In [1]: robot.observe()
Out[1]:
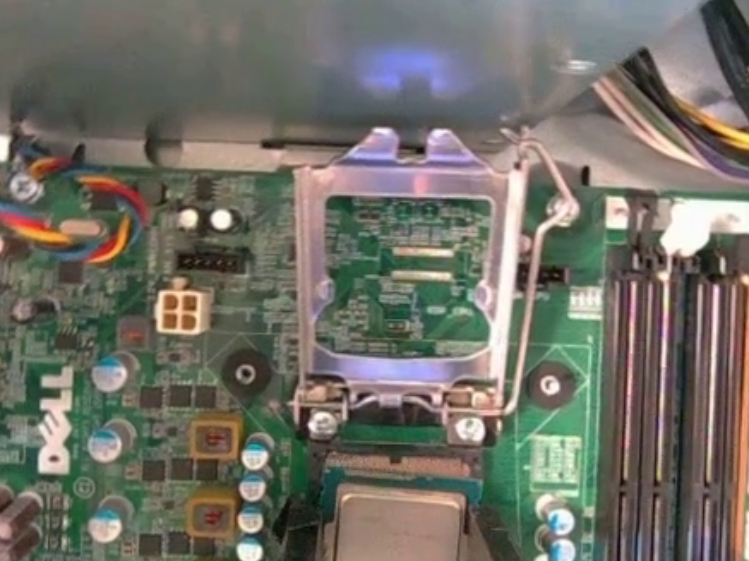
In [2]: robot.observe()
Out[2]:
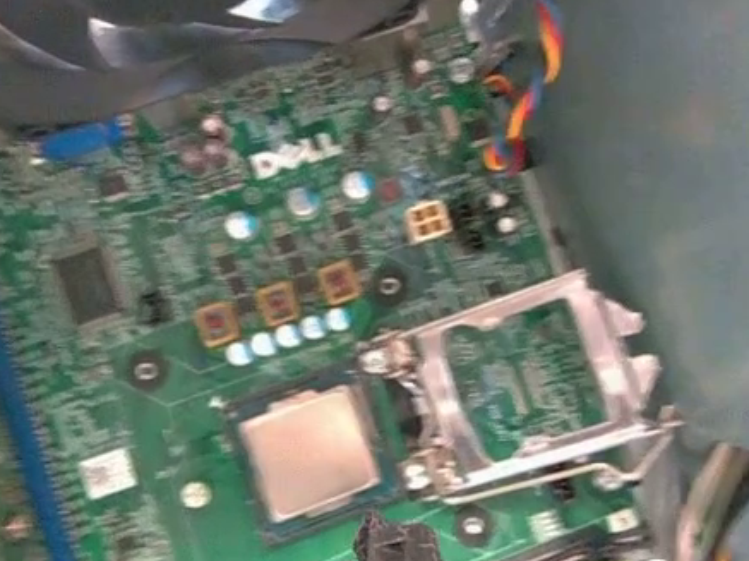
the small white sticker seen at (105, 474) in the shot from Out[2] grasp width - 1.5 cm
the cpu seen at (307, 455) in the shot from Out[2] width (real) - 3.5 cm
